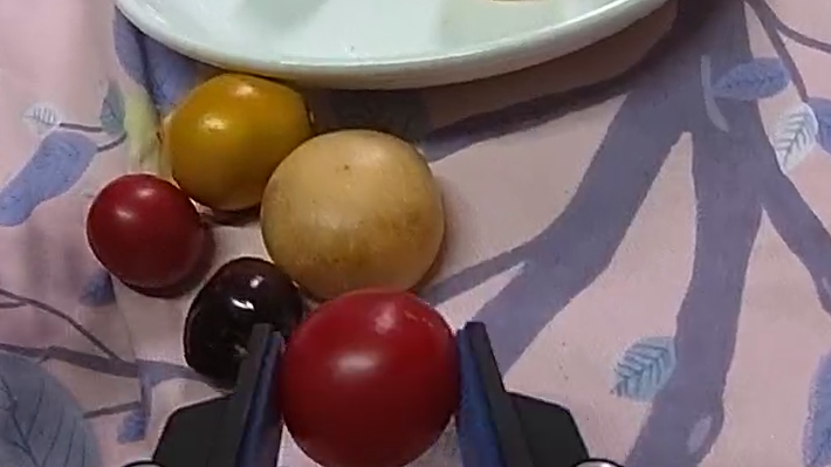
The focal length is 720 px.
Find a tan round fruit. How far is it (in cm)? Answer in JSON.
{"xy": [354, 215], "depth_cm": 16.6}
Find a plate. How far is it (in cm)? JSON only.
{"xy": [392, 14], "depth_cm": 23.4}
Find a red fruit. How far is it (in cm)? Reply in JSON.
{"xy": [372, 363], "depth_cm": 10.9}
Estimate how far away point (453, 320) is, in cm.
17.3
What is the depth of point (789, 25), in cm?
20.2
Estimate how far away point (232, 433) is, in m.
0.09
